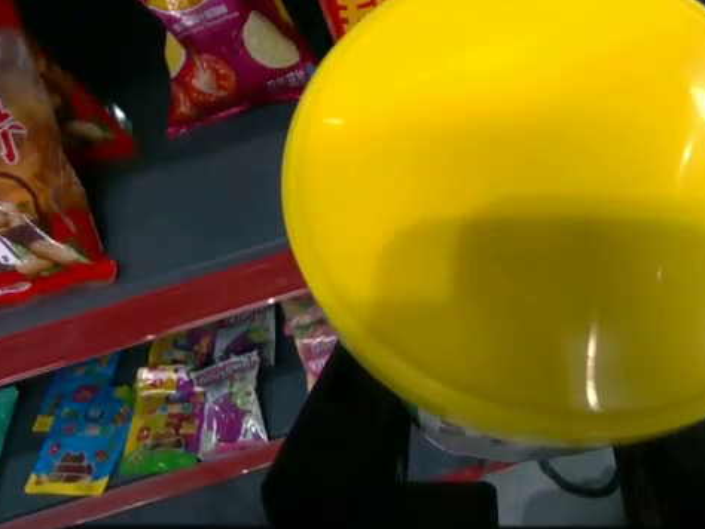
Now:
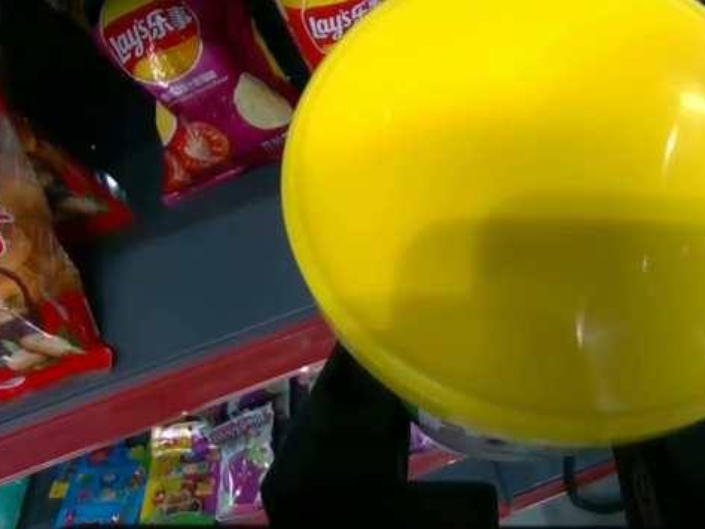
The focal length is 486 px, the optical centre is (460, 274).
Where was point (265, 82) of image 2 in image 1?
[273, 22]
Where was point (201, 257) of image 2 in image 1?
[204, 184]
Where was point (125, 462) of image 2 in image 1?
[110, 401]
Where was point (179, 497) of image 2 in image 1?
[163, 434]
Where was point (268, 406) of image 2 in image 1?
[254, 353]
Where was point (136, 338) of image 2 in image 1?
[139, 253]
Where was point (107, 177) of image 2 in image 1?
[115, 108]
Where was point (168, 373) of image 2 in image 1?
[171, 285]
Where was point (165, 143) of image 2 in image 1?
[173, 75]
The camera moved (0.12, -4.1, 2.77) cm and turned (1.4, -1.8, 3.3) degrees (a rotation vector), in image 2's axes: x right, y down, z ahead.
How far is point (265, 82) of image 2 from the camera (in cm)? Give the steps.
Match in image 1: (273, 22)
Lens distortion: small
With the camera's turn undone = (273, 22) rotated by (-1.4, 1.8, -3.3) degrees = (279, 50)
Shift in y = 50 - 82 = -32 px
Pixels from centre = 50 - 274 = -224 px
Depth = (focal length × move down - pixels from centre × move ahead) / shift = (486 × (-4.1) - (-224) × 2.77) / (-32) = (-1992.6 - (-620.48)) / (-32) = -1372.12 / (-32) = 42.9 cm
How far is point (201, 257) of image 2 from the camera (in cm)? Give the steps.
Match in image 1: (204, 184)
Lens distortion: small
With the camera's turn undone = (204, 184) rotated by (-1.4, 1.8, -3.3) degrees = (220, 212)
Shift in y = 212 - 257 = -45 px
Pixels from centre = 212 - 274 = -62 px
Depth = (focal length × move down - pixels from centre × move ahead) / shift = (486 × (-4.1) - (-62) × 2.77) / (-45) = (-1992.6 - (-171.74)) / (-45) = -1820.86 / (-45) = 40.5 cm
